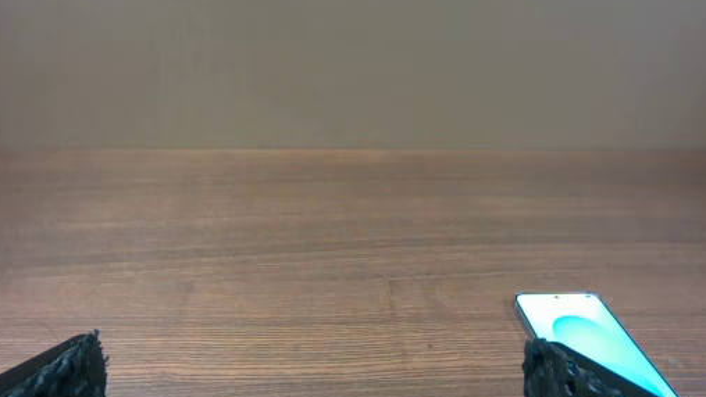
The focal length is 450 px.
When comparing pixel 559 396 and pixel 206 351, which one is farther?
pixel 206 351

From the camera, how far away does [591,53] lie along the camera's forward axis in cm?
60.3

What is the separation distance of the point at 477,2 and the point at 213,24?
32.1 centimetres

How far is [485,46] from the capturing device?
0.584 metres

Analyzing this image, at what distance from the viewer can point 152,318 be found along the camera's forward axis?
33.3 cm

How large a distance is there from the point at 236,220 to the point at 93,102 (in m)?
0.283

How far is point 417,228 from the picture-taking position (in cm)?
46.6

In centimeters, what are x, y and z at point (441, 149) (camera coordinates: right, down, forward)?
(12.3, -6.9, 64.6)

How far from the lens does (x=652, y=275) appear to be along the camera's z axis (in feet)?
1.372

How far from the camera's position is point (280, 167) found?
0.573 metres

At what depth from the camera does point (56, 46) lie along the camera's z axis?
0.527m

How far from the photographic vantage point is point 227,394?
11.03 inches

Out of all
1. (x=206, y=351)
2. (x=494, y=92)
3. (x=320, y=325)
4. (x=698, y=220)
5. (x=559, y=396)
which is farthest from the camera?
(x=494, y=92)

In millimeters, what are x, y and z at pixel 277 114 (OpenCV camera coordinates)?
(-102, -112, 600)

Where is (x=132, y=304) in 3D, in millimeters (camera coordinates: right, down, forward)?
(-175, 84, 345)

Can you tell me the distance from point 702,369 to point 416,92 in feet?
1.358

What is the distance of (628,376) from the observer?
1.012 ft

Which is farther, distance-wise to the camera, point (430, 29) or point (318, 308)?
point (430, 29)

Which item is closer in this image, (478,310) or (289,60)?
(478,310)

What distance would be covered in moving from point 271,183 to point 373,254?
17.4 centimetres

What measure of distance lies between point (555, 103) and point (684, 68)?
172mm

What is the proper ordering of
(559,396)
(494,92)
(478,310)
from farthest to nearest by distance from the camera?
1. (494,92)
2. (478,310)
3. (559,396)

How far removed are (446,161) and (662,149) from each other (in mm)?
337
